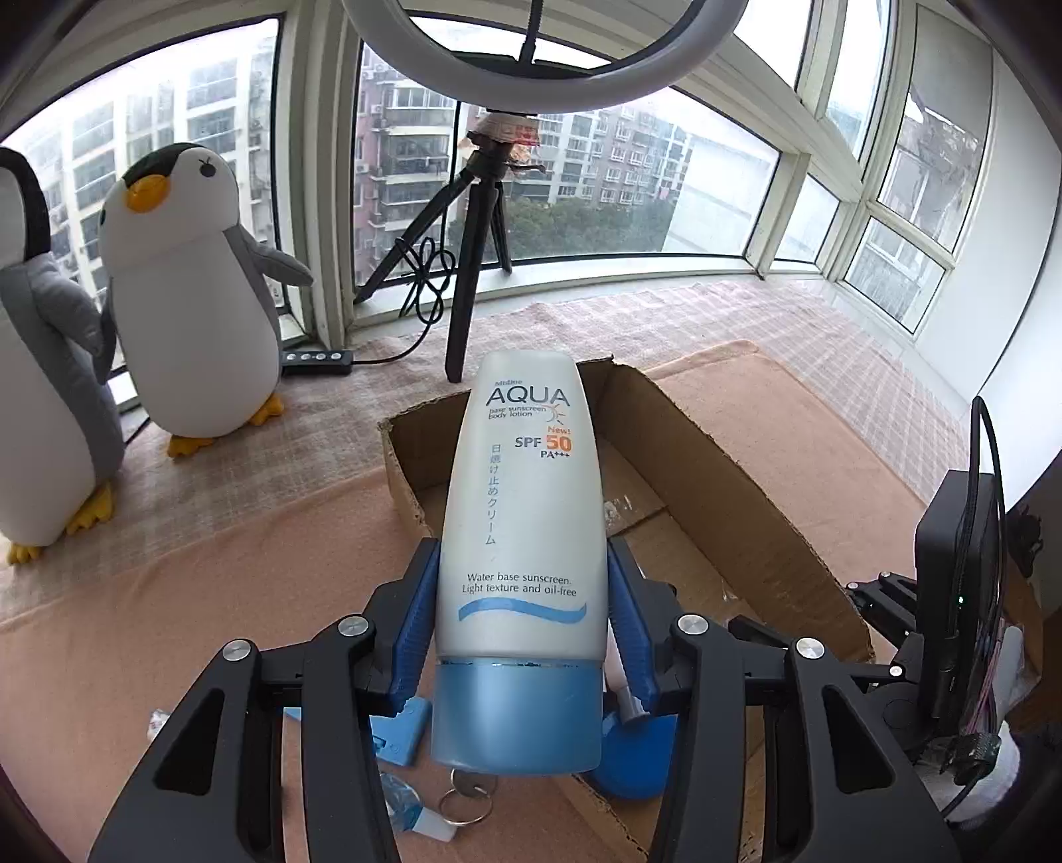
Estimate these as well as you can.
Operator: Give a pixel on a smooth plastic sunscreen tube, and its distance along the optical axis in millimeters.
Robot: (525, 505), 100 millimeters
